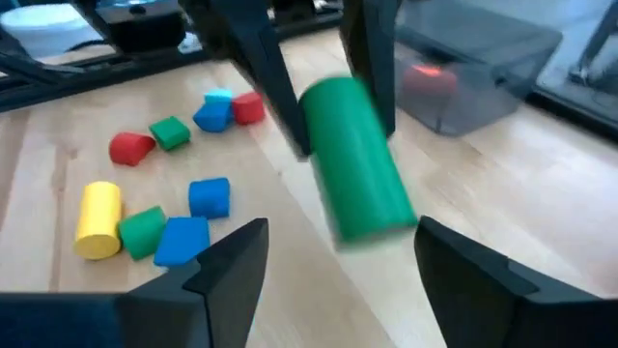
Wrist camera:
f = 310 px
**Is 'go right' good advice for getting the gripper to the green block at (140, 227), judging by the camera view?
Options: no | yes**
no

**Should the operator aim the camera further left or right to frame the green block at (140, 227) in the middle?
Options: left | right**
left

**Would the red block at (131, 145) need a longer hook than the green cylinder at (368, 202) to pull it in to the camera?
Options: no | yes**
yes

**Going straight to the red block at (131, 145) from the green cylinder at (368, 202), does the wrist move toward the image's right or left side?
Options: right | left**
left

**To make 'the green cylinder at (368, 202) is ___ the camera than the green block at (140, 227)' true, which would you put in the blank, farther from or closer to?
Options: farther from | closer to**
closer to

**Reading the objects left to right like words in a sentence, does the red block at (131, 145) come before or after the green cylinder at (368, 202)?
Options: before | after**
before

